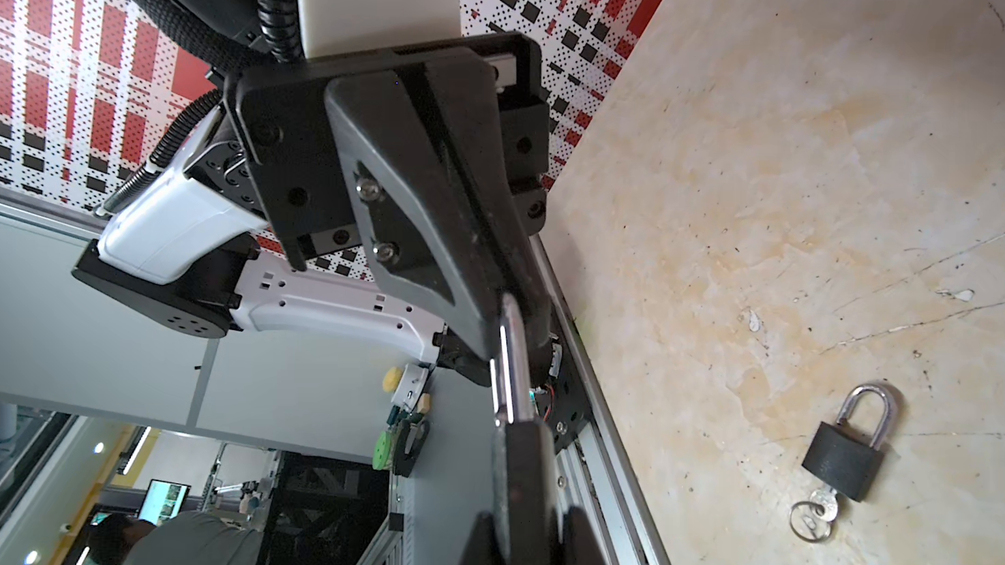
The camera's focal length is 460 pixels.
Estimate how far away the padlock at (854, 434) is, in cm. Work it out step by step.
True size: about 6.1 cm
Opposite edges: (830, 485), (880, 382)
Size in pixels = sqrt((880 - 830)^2 + (485 - 382)^2) = 114 px
Distance = focal length * true size / size in pixels = 460 * 6.1 / 114 = 24.6 cm
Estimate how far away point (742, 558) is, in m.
0.30
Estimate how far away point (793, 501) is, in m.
0.28
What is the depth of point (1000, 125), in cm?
24.6
